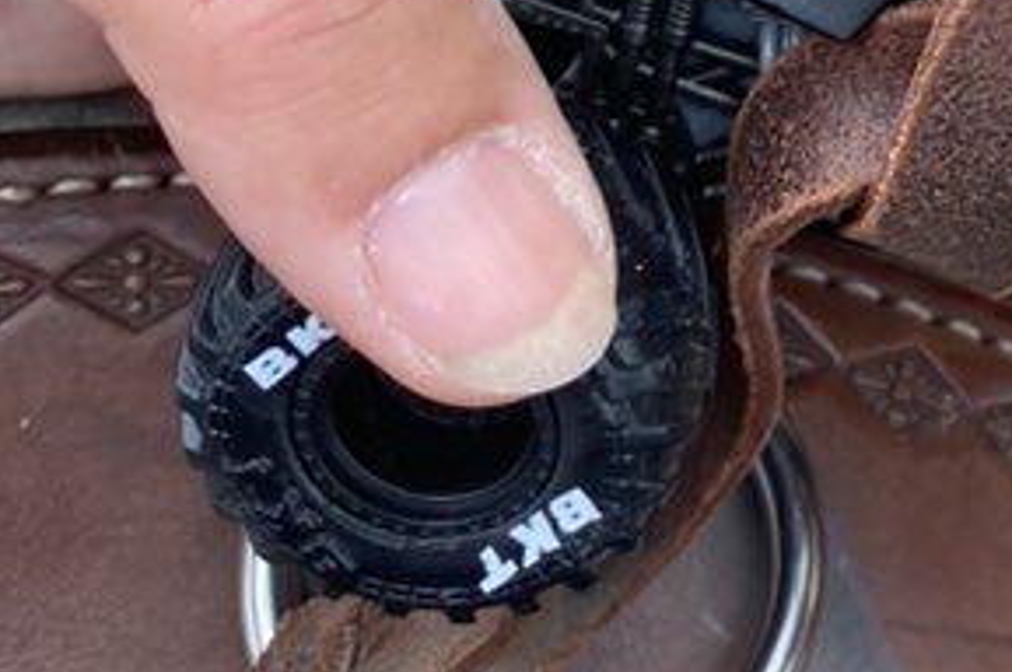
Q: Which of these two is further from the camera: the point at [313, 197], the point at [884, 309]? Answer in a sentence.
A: The more distant is the point at [884, 309].
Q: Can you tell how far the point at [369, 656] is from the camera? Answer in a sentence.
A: It's about 32.2 centimetres away.
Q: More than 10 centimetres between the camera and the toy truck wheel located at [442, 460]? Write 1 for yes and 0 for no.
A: 1
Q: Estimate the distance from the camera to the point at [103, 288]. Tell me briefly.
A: Looks like 34.7 centimetres.
